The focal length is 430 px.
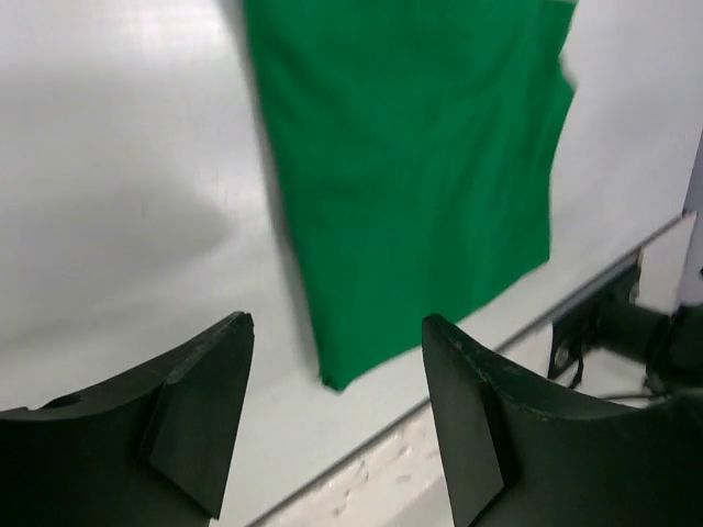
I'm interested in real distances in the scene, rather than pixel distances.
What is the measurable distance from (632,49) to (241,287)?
0.383 meters

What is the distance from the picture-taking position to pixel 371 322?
236 millimetres

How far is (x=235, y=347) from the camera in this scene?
0.419 ft

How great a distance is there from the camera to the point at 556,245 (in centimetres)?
38.0

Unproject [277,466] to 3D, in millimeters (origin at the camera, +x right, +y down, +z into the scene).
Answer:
(-44, 112, 244)

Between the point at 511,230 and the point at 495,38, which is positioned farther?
the point at 511,230

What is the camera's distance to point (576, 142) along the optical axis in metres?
0.347

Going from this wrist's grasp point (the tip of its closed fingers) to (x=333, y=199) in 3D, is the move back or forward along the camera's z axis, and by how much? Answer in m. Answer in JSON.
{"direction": "forward", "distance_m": 0.052}

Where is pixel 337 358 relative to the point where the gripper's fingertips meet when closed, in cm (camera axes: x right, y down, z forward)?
(-0.3, 3.1, 8.1)

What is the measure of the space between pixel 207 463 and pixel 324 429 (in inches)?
6.55

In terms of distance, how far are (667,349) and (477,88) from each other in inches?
13.26

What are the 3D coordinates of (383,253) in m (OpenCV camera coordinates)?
(0.016, -0.009, 0.229)

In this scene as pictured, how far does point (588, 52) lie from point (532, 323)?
0.228m

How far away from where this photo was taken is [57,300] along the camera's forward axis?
0.490 feet

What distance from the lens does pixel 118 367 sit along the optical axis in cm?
17.0

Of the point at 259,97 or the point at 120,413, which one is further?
the point at 259,97

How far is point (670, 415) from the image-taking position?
0.038 metres

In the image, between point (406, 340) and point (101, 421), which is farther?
point (406, 340)

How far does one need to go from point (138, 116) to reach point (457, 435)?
0.470 ft

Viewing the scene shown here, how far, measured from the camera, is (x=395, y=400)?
0.299m

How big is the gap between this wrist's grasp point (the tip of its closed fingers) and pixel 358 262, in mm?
75

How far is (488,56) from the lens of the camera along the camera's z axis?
0.757 feet

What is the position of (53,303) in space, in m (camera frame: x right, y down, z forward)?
(-0.105, 0.012, 0.149)

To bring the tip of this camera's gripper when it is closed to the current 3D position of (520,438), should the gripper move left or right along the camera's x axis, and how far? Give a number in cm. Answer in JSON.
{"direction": "right", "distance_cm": 3.0}

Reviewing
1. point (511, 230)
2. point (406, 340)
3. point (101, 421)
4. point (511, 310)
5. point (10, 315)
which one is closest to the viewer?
point (101, 421)

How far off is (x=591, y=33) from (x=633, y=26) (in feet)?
0.233

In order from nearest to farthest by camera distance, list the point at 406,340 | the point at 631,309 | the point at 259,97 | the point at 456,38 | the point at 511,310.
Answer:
1. the point at 259,97
2. the point at 456,38
3. the point at 406,340
4. the point at 511,310
5. the point at 631,309
